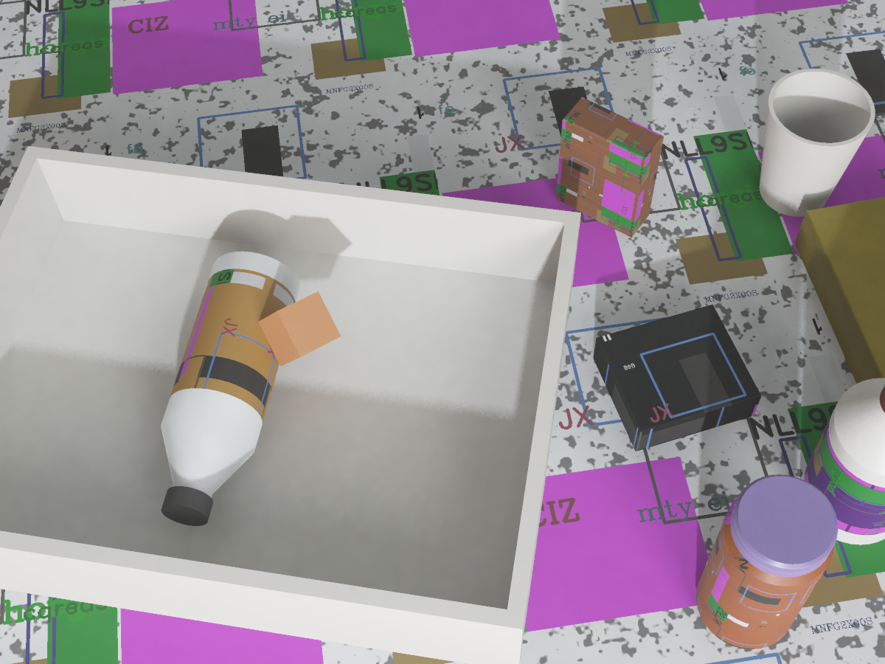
What distance separates pixel (808, 320) from the camera?
Answer: approx. 35.8 inches
What distance separates the box at pixel (608, 166) from the camera?
Answer: approx. 35.6 inches
What distance separates the bottle at pixel (223, 381) from the camera?
Answer: approx. 32.0 inches
What distance separates the jar at pixel (766, 561) from the camera?
Answer: approx. 26.5 inches
What distance separates pixel (793, 573) from the camera?
Answer: approx. 26.7 inches
What distance separates pixel (76, 552) from the camera?
Answer: approx. 29.2 inches
